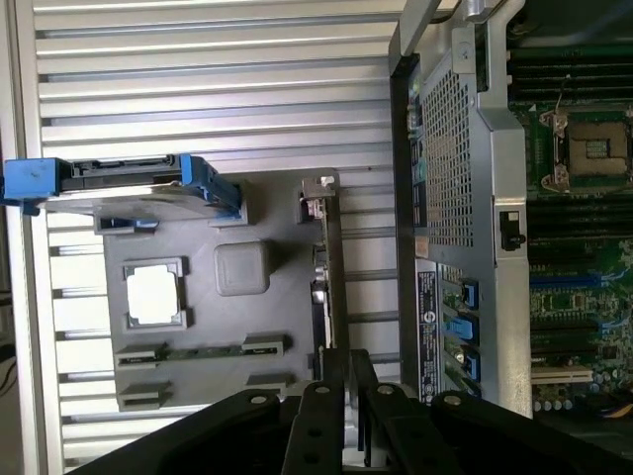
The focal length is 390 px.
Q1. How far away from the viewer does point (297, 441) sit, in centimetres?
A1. Depth: 7.9 centimetres.

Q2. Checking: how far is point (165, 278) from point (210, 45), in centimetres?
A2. 21.8 centimetres

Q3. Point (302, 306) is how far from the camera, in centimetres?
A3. I'd say 35.7 centimetres.

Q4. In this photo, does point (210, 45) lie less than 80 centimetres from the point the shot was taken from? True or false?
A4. true

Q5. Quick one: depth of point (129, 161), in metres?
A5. Somewhere near 0.205 metres.

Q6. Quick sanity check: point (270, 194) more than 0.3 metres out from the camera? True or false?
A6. true

